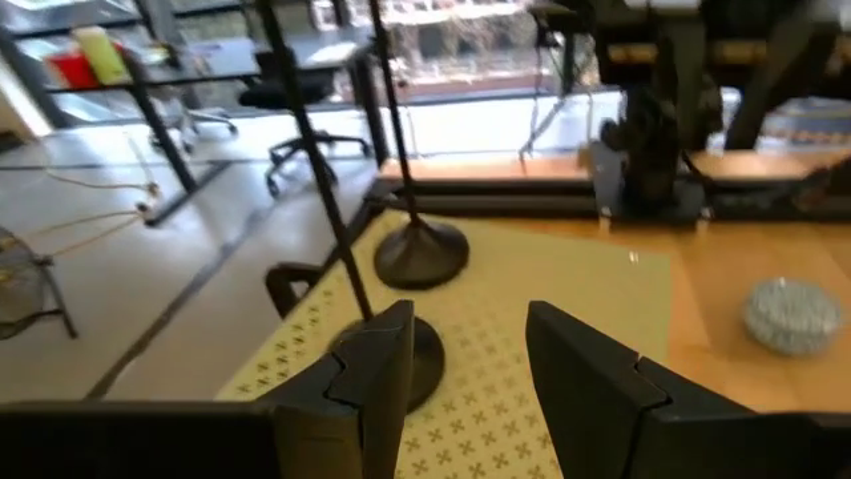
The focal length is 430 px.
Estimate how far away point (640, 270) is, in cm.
26.9
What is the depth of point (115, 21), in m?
3.294
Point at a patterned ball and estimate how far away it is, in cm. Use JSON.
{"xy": [793, 314], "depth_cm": 34.6}
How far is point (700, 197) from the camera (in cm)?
50.8
